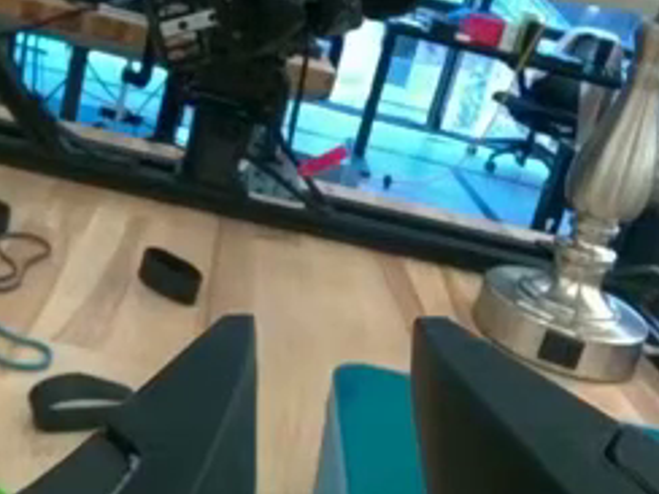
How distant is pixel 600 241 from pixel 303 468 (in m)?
0.325

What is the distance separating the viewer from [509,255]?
821 millimetres

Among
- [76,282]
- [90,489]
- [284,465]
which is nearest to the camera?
[90,489]

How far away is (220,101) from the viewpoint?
73.3cm

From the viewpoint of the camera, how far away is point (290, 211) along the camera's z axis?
2.512 ft

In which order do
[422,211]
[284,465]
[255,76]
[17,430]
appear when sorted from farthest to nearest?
[422,211] → [255,76] → [284,465] → [17,430]

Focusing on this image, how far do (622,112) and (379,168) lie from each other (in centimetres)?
383.0

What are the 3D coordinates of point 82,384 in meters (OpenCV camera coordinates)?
(-0.119, 0.066, 0.417)

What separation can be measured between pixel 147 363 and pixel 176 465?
0.433m

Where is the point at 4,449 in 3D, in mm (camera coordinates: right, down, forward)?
(-145, 90, 384)

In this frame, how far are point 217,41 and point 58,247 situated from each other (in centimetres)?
17.9

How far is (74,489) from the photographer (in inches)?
2.48

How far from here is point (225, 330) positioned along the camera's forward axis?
0.101 metres

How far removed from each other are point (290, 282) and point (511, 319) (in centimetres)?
16.3

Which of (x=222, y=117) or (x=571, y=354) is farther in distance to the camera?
(x=222, y=117)

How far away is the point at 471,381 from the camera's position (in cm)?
8.9

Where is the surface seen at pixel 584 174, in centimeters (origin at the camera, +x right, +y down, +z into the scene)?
(18.3, -5.4, 64.8)

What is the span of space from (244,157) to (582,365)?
1.065ft

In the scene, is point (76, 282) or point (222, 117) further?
point (222, 117)

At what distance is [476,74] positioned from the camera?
4791 millimetres

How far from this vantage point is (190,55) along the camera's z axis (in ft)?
1.918

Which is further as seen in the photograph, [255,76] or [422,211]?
[422,211]

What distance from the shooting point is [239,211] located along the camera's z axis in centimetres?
76.1
